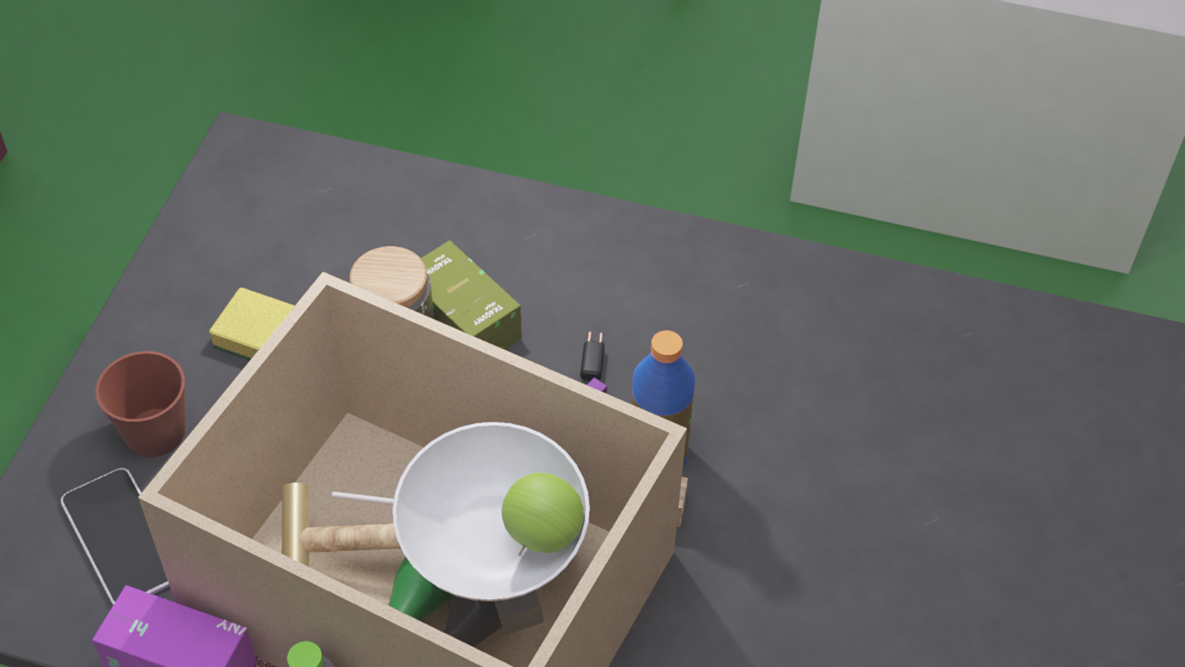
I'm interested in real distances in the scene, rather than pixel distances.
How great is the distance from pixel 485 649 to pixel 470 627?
0.048 m

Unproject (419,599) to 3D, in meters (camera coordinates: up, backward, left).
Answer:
(-0.259, -1.660, 0.168)

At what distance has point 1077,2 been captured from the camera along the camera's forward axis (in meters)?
2.658

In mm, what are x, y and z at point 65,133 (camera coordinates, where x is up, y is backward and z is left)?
(375, -3215, 992)

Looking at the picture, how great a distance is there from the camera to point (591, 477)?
170.6 centimetres

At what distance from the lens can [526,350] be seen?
6.286 ft

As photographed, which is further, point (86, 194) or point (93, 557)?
point (86, 194)

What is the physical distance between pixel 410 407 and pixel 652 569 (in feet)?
1.008

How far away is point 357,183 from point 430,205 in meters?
0.096

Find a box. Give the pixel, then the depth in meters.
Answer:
(471, 298), 1.881 meters

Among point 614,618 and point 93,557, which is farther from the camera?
point 93,557

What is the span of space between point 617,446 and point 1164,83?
4.800 ft

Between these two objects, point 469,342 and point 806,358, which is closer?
point 469,342

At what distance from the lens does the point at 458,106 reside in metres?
3.277

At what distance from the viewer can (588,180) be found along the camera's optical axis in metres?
3.163

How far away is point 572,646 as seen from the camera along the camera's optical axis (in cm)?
149.8

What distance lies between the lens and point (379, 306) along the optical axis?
166.8 cm

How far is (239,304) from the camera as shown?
191.1 centimetres

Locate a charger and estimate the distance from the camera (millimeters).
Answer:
[592,359], 1886 millimeters
